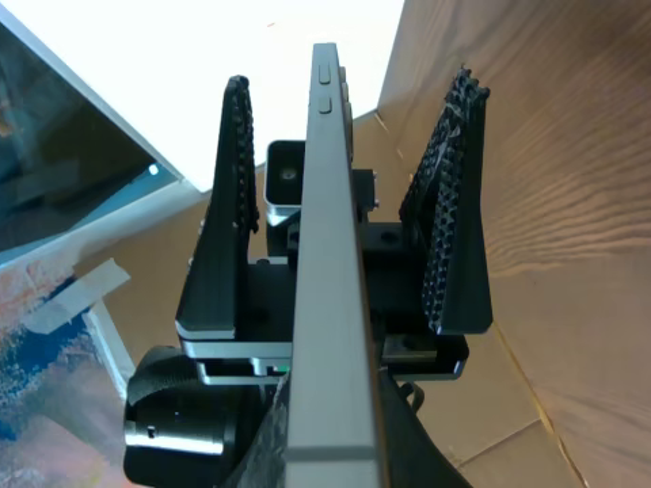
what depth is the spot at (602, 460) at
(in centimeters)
60.5

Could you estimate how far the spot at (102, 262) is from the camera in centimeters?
75.2

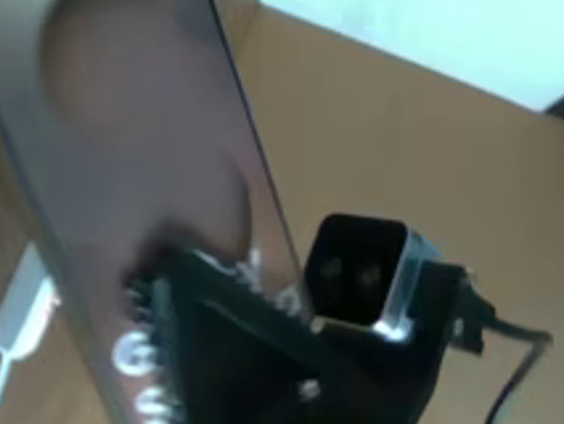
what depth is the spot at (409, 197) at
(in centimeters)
103.3

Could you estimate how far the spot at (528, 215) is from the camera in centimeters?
102.2

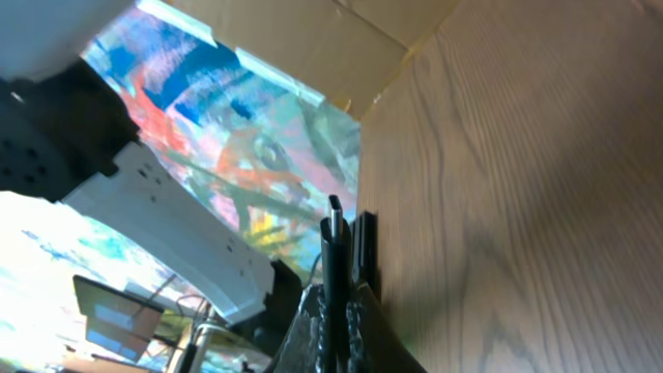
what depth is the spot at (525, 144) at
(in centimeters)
33.6

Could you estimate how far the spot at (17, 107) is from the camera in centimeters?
21.4

